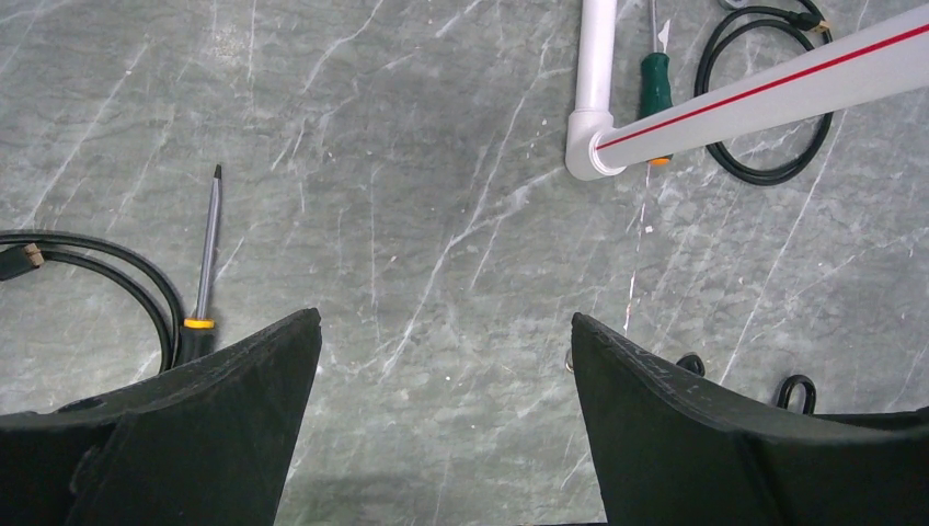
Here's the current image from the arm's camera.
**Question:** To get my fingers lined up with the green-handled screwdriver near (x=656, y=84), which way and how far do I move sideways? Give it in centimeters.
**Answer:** Right by 16cm

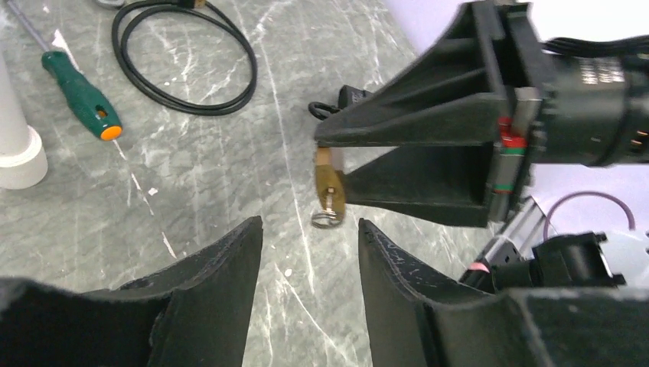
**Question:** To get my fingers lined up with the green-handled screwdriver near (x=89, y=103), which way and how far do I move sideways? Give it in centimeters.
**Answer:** Left by 18cm

